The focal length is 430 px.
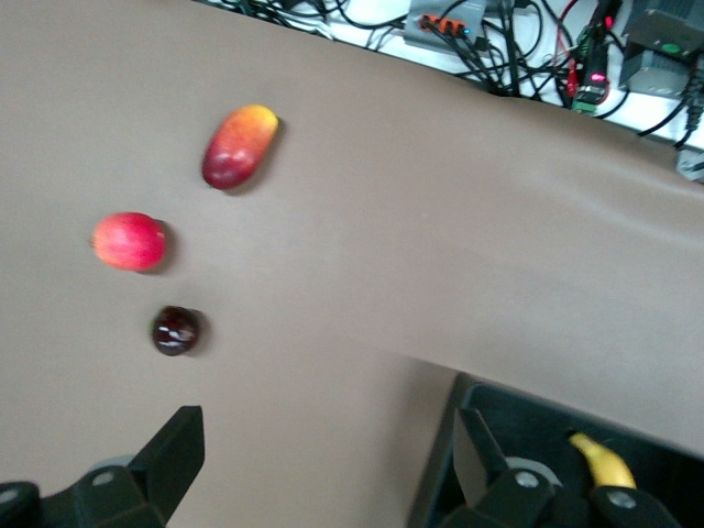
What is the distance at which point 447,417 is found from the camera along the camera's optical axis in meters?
0.527

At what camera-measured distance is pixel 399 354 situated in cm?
55.6

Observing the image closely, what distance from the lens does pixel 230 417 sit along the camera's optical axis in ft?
1.843

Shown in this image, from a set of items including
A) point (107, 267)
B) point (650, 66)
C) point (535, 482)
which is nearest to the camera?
point (535, 482)

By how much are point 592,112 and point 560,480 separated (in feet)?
1.568

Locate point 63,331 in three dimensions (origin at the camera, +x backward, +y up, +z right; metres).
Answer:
(-0.574, -0.086, -0.397)

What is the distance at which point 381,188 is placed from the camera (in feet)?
1.847

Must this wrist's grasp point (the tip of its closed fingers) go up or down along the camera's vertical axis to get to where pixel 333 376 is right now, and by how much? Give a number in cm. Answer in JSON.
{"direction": "down", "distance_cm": 7.9}

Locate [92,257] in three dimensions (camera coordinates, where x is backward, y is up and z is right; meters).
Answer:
(-0.575, 0.015, -0.357)

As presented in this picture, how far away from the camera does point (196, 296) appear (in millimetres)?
569

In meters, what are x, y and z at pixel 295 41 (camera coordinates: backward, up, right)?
(-0.574, 0.308, -0.082)

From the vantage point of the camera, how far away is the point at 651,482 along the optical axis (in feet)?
1.765

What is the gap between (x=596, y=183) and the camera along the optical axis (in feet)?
1.816

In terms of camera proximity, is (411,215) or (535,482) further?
(411,215)

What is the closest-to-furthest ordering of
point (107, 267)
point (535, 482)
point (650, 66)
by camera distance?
point (535, 482) < point (650, 66) < point (107, 267)

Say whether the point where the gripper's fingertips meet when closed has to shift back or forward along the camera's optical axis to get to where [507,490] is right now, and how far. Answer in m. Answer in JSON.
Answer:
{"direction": "back", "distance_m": 0.063}

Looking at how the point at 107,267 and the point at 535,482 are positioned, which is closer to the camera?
the point at 535,482

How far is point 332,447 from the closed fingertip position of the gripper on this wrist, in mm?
428

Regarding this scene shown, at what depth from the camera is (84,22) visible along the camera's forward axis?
58.5 cm

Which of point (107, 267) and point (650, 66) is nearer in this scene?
point (650, 66)

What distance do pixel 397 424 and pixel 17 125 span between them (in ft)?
2.157

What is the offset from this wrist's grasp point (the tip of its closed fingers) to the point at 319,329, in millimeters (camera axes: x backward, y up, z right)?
(-396, -17, -37)

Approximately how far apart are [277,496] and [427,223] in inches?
16.08

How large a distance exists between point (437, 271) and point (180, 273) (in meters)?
0.341

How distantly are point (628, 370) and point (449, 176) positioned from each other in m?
0.341

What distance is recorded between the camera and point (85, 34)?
0.584m

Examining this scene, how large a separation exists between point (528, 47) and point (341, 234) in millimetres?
350
